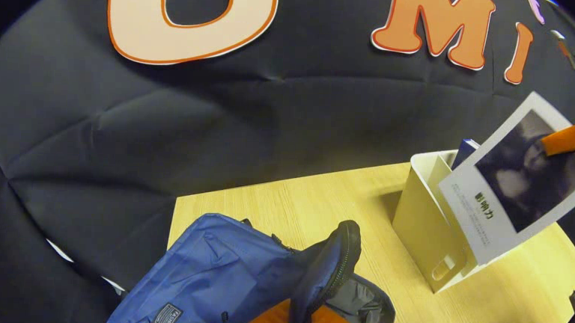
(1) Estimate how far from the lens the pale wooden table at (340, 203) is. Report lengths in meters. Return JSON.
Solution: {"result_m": 0.577}
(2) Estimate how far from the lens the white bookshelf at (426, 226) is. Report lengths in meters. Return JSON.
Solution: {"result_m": 0.377}
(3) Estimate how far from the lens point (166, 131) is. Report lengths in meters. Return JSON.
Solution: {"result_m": 0.428}
